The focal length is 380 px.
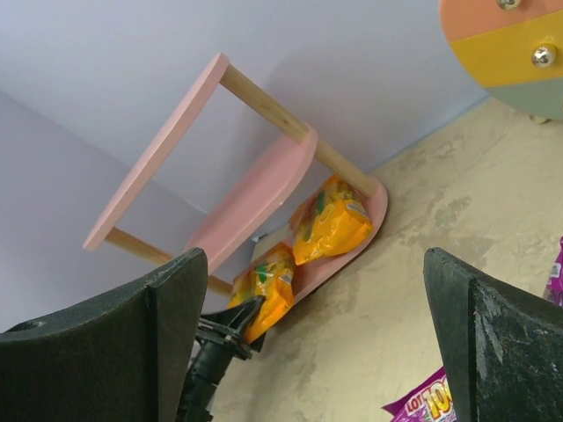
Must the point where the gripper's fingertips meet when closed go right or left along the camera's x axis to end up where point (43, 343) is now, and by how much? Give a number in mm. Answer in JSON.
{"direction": "left", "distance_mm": 52}

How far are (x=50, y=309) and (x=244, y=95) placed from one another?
526 millimetres

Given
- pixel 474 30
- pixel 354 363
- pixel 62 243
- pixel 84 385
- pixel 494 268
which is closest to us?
pixel 84 385

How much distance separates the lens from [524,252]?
0.406 meters

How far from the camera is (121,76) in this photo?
766mm

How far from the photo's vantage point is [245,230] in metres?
0.597

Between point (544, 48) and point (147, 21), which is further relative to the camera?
point (147, 21)

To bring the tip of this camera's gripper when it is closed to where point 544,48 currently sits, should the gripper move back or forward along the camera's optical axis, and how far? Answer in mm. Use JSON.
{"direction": "forward", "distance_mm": 196}

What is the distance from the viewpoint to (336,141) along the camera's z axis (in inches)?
29.84

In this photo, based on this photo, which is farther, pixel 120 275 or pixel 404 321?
pixel 120 275

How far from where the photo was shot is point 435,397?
13.69 inches

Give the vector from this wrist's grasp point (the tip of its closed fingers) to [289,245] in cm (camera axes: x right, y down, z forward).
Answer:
(0.3, 4.6, 55.3)

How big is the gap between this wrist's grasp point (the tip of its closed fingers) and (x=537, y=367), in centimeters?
9.0

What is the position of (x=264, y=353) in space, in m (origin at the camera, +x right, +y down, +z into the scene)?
(-0.031, 0.273, 0.731)

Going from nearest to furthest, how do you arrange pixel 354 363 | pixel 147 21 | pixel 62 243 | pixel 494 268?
pixel 494 268 < pixel 354 363 < pixel 147 21 < pixel 62 243

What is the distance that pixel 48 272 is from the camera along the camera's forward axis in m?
0.743

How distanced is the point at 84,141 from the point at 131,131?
4.93 inches

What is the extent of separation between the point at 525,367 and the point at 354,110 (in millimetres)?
668

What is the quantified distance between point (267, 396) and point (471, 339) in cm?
62.6

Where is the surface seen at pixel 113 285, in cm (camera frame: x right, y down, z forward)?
(-33.8, 15.1, 80.2)

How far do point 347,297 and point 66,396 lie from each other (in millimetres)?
577

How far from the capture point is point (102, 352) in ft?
0.265

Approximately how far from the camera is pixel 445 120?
0.670m

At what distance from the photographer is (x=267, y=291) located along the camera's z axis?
2.131 ft

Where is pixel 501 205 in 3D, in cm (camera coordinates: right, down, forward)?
(28.3, -0.7, 46.4)

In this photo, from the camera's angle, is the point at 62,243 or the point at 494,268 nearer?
the point at 494,268

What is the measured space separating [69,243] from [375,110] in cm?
64.3
